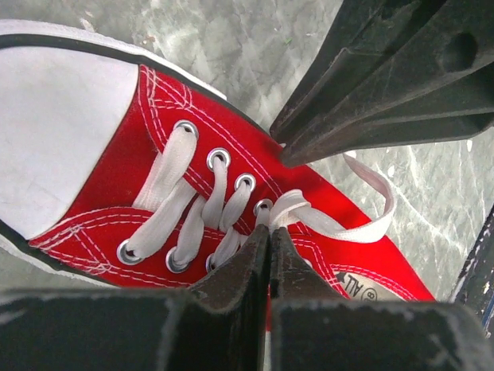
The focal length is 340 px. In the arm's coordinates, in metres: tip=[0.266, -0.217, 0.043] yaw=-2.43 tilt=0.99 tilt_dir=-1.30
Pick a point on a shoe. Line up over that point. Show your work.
Shoe: at (120, 177)
Going straight down, the gripper lands at: (235, 223)
Offset right in the picture ≈ -0.061 m
Offset up in the picture ≈ 0.023 m
Picture right, in the arm's axes = (cos(yaw), sin(yaw)) = (cos(-2.43), sin(-2.43)) = (-0.757, -0.653)
Picture up, in the arm's axes = (-sin(yaw), cos(yaw)) = (0.653, -0.757)
Move = offset right · picture right + offset up · picture up = -0.061 · (-0.757, -0.653) + 0.023 · (0.653, -0.757) = (0.061, 0.022) m
Target = tip + move = (0.266, -0.217) + (0.061, 0.022) = (0.327, -0.195) m
Length of the move = √(0.061² + 0.022²) = 0.065 m
Lined up before moving (within 0.02 m)? 0.065 ≥ 0.02, so no
